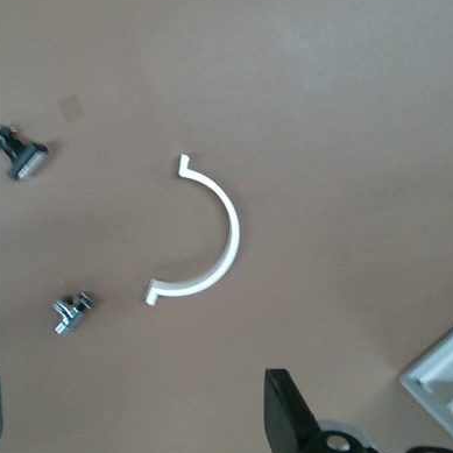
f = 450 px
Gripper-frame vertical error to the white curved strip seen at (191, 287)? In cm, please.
It's 7.0 cm down in the gripper's frame.
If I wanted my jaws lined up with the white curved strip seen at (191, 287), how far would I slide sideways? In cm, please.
I'd say 4.6 cm right.
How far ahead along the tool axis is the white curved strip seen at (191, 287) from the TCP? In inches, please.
15.9 in forward.
